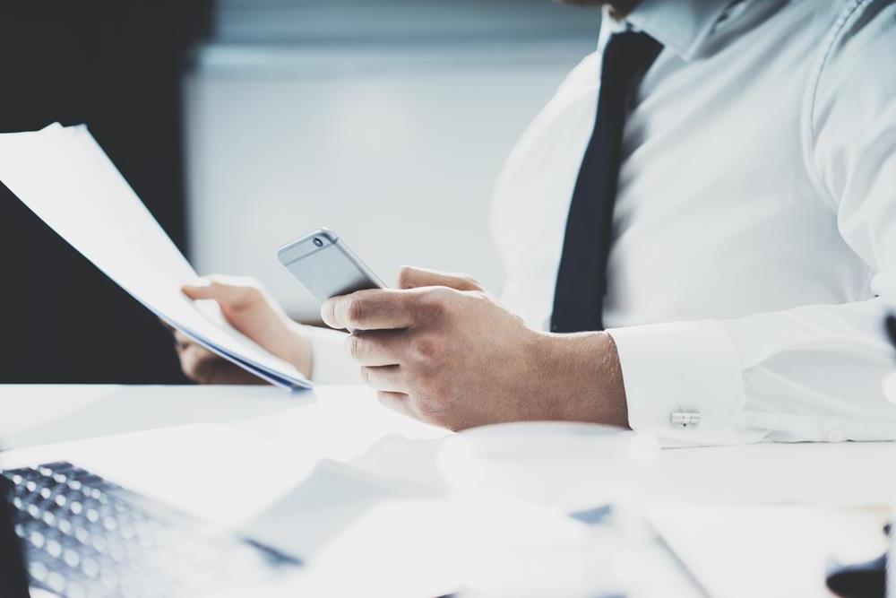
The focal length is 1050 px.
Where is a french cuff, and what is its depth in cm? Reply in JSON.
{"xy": [682, 382], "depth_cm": 75.7}
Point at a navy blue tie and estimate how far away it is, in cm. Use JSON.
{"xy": [599, 190], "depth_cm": 95.5}
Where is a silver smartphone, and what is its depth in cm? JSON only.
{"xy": [326, 265], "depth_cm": 72.8}
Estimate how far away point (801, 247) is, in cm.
88.1
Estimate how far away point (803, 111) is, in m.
0.868
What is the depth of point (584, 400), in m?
0.752
